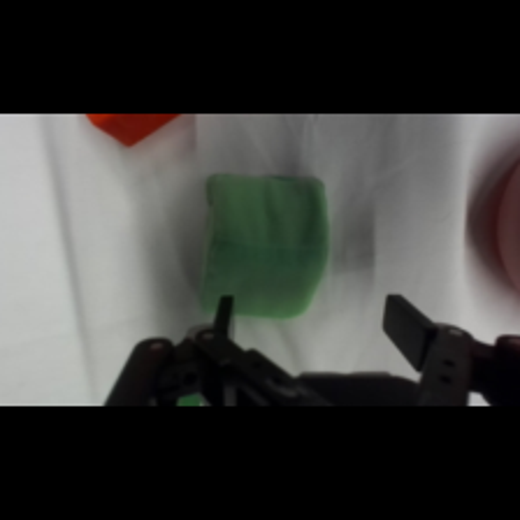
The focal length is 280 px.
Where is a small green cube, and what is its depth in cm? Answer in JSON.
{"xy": [268, 237], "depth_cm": 16.5}
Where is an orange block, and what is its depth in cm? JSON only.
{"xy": [128, 128], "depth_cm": 16.4}
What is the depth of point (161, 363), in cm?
9.3
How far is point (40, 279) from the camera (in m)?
0.191
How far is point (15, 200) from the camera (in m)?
0.182
